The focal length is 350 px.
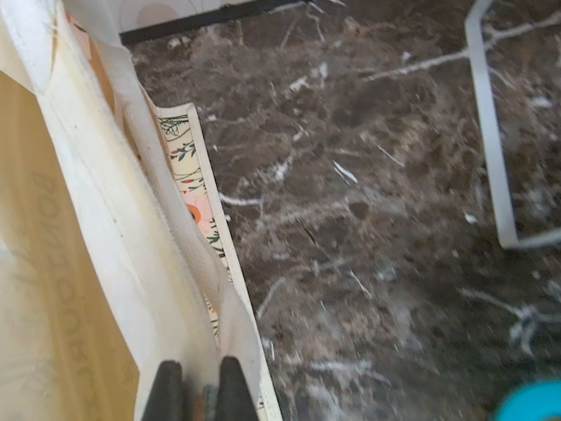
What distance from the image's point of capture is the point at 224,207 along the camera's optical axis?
1.160ft

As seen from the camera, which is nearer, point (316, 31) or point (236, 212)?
point (236, 212)

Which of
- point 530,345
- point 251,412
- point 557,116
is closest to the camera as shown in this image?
point 251,412

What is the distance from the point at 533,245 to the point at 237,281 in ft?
0.743

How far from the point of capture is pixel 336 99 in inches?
14.79

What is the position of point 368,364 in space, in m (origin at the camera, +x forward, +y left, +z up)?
(0.325, -0.066, -0.115)

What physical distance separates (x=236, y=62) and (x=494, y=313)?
1.034ft

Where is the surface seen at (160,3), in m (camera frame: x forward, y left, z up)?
(0.405, 0.148, 0.241)

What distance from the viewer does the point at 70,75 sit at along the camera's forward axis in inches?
3.50

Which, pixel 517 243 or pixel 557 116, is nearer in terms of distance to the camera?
pixel 517 243

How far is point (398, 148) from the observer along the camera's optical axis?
0.363 metres

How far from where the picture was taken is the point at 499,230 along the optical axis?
344mm

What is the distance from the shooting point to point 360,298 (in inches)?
13.20

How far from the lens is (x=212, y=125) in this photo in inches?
14.71

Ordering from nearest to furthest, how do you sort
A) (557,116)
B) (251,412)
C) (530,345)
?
1. (251,412)
2. (530,345)
3. (557,116)

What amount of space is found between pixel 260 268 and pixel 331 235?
70 mm

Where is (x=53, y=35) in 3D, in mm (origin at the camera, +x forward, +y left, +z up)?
(86, 64, 47)

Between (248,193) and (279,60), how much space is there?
0.143 metres

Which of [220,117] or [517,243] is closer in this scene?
[517,243]

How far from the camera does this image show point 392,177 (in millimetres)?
358

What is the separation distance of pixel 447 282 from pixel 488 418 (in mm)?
91

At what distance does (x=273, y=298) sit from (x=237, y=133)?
6.23 inches

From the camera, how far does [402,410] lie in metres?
0.318
